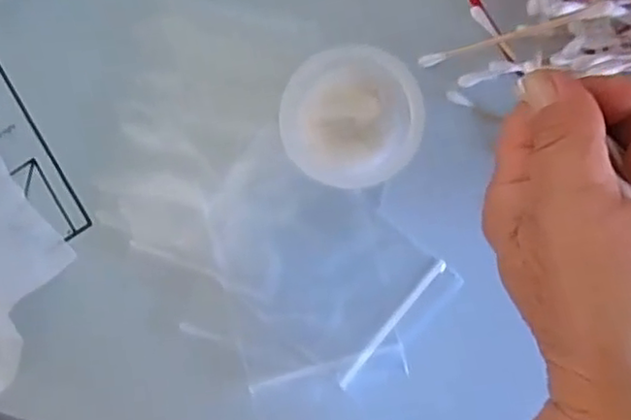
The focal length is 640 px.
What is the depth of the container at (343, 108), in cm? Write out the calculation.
Edges: (278, 117), (425, 117)
Actual size ≈ 6.0 cm
Apparent size = 425 − 278 = 147 px
Depth = focal length × actual size ÷ apparent size = 640 × 6.0 ÷ 147 = 26.1 cm
